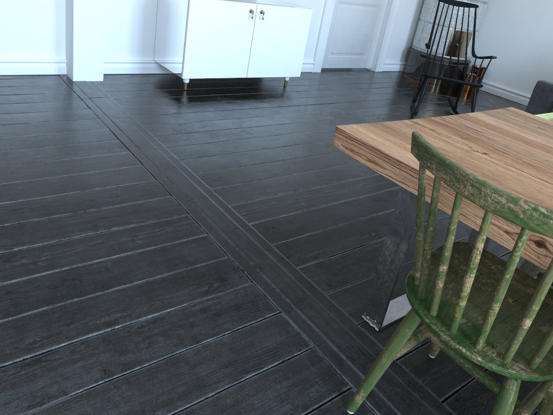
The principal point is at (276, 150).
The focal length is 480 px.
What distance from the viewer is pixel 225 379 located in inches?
53.5

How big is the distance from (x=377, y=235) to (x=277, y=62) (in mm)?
2329

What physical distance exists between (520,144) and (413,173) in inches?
22.3

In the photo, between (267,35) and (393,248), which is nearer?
(393,248)

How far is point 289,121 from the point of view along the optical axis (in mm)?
3562

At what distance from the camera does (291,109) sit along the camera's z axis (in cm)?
384

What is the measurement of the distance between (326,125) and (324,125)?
0.02 metres

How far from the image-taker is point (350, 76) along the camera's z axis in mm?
5368

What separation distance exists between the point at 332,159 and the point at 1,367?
6.97ft

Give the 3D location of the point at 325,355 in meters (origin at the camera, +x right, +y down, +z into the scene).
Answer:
(0.16, 0.65, 1.50)

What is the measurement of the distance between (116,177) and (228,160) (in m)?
0.65

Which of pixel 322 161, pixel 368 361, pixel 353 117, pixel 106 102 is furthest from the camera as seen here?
pixel 353 117

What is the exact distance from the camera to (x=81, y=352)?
4.47ft

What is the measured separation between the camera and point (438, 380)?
4.88 feet

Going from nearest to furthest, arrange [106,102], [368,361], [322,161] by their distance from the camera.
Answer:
[368,361]
[322,161]
[106,102]

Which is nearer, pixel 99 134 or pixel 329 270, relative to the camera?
pixel 329 270

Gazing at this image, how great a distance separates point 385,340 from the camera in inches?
63.3

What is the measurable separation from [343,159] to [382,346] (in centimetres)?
159

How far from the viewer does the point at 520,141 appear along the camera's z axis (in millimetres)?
1525

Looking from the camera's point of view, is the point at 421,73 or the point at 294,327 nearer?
the point at 294,327

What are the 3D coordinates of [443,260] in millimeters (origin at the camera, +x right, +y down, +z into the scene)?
(354, 231, 1006)

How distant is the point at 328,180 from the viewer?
2.71m

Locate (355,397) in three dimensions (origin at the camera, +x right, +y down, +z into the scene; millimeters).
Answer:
(217, 678, 1305)
